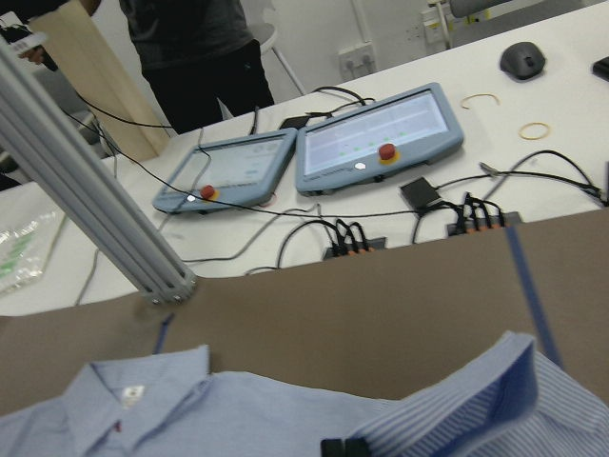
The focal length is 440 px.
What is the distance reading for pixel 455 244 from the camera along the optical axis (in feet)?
1.578

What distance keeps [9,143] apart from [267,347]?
34.7cm

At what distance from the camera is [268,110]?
115.7cm

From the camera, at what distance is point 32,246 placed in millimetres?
1078

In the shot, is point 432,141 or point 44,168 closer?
point 44,168

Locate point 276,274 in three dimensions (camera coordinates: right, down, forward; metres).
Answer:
(-0.037, 0.060, 0.558)

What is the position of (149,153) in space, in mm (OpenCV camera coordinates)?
(-390, -184, 1102)

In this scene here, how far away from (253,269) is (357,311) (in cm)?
26.8

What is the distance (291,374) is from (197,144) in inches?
31.96

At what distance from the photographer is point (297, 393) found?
16.04 inches

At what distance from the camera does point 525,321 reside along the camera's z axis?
1.252 ft

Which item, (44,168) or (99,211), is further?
(99,211)

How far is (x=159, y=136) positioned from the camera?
3.659 ft

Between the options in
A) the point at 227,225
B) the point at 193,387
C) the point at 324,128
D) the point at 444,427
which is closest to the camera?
the point at 444,427

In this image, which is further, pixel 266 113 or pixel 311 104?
pixel 266 113

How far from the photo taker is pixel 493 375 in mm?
230

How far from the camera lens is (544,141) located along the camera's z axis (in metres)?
0.672

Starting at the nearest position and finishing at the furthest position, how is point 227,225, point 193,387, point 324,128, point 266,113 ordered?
point 193,387, point 227,225, point 324,128, point 266,113

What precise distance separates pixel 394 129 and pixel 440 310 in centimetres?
45.2

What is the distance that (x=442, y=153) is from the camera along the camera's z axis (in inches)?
28.16

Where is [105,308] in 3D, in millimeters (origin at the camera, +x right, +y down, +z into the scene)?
(-297, 121, 652)

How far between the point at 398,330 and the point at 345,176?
37.6cm

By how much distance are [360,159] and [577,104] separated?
1.157 ft
